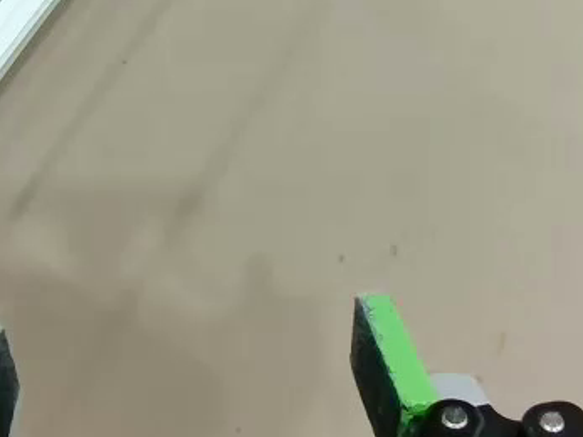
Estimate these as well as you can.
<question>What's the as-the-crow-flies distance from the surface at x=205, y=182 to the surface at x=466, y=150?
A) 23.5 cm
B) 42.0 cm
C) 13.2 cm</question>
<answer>C</answer>
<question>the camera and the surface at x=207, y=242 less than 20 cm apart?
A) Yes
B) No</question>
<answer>B</answer>
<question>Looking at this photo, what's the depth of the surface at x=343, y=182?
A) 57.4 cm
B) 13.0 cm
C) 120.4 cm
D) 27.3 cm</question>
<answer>D</answer>
